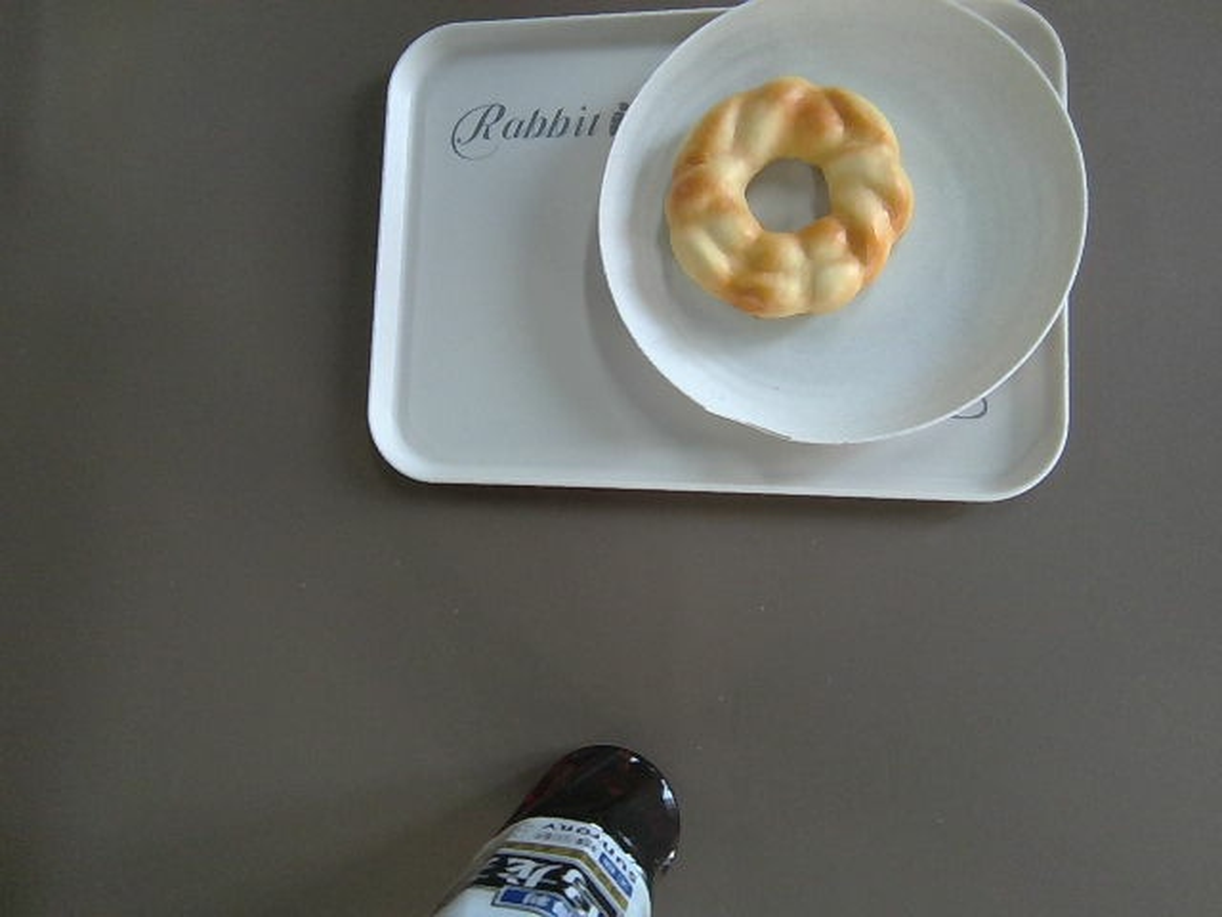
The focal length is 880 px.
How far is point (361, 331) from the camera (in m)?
0.433
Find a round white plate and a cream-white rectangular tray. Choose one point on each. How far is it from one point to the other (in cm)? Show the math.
Round white plate: at (969, 291), depth ≈ 38.2 cm
Cream-white rectangular tray: at (510, 377), depth ≈ 41.8 cm
Difference across the image ≈ 20.5 cm
Depth difference = 41.8 − 38.2 = 3.6 cm
Total distance = √(difference across the image² + depth difference²) = √(20.5² + 3.6²) = 20.8 cm
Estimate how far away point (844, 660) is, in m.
0.383
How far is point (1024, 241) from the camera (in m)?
0.373
